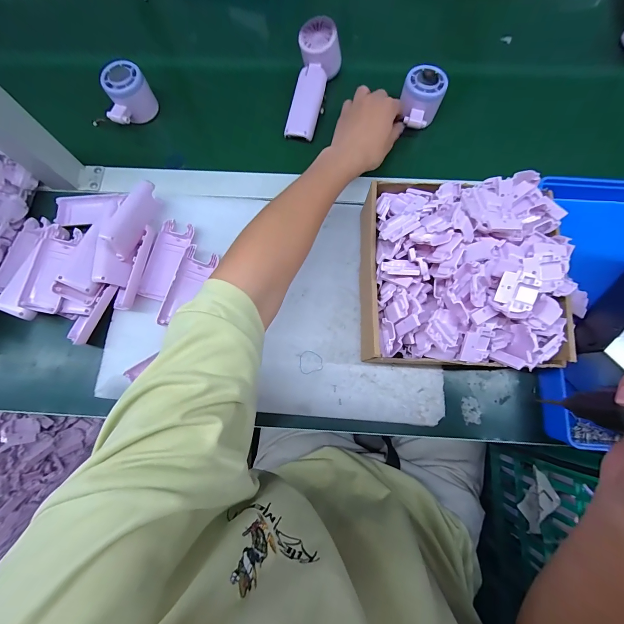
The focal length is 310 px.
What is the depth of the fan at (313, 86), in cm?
45.2
